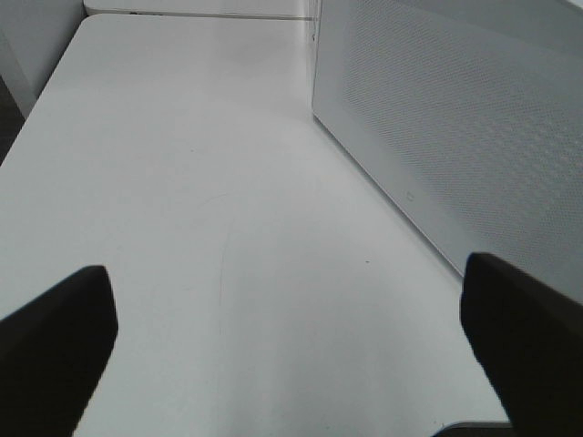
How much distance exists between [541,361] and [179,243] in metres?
0.370

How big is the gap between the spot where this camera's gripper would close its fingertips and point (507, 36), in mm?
244

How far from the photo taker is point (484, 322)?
111 millimetres

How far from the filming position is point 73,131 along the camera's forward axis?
1.714ft

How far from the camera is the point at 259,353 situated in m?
0.361

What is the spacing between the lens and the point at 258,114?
1.809 feet

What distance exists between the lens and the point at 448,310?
391 mm

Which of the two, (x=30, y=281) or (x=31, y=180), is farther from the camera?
(x=31, y=180)

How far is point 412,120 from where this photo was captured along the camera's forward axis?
386 mm

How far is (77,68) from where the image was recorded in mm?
600

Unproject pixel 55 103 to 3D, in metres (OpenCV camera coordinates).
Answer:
(-0.286, -0.116, 0.554)

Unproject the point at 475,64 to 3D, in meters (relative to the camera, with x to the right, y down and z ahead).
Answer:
(0.126, -0.091, 0.306)

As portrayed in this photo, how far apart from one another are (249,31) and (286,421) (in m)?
0.537

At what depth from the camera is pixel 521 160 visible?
0.993ft

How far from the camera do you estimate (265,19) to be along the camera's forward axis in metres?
0.695

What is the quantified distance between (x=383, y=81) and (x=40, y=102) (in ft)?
1.369

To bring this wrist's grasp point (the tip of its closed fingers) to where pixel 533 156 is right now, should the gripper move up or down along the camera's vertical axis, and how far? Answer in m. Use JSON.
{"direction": "up", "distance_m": 0.059}

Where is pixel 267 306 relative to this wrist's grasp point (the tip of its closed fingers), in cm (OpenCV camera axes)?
(-1.9, 6.1, 26.7)

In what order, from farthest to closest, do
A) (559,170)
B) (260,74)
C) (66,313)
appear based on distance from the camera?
(260,74) > (559,170) > (66,313)

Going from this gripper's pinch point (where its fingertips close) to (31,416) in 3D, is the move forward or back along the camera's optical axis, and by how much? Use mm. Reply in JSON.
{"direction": "back", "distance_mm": 36}

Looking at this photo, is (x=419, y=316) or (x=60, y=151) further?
(x=60, y=151)

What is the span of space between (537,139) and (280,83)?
36.9 cm

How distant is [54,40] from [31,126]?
0.159m

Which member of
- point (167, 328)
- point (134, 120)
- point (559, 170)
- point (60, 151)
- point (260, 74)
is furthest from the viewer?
point (260, 74)

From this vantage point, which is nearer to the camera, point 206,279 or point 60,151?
point 206,279

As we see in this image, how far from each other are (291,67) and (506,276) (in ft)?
1.808

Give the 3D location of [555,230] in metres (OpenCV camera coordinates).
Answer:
(0.175, 0.021, 0.299)
